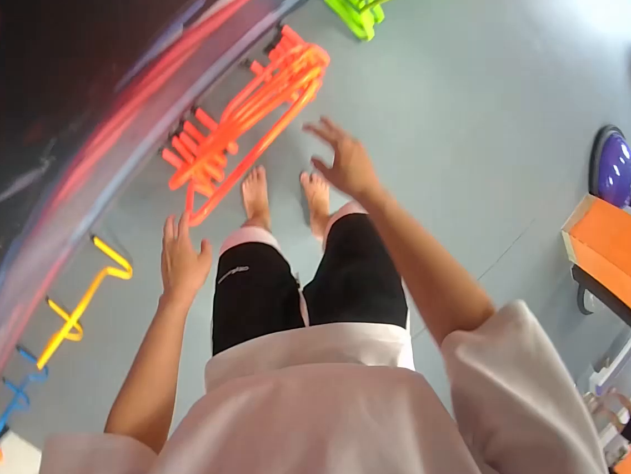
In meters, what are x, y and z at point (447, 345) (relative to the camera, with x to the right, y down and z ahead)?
(0.140, 0.105, 0.319)

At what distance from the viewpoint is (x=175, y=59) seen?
18.39 inches

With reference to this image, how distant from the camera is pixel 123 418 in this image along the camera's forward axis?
0.308 meters

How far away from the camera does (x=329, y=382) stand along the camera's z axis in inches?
13.01

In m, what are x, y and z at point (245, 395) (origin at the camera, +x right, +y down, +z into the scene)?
(-0.069, 0.169, 0.331)

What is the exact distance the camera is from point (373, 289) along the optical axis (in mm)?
579

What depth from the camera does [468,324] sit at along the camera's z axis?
0.319 m

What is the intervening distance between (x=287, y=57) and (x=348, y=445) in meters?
0.999

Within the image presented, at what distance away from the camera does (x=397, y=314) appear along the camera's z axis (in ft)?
1.812

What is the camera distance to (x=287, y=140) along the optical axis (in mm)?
1204

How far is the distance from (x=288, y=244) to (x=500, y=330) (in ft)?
3.181

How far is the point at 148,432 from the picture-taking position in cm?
32.4

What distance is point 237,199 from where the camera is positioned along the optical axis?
1.203m

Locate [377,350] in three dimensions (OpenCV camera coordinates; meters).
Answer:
(0.097, 0.162, 0.479)

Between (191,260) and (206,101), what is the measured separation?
0.735 meters

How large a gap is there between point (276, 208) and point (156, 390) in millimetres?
899
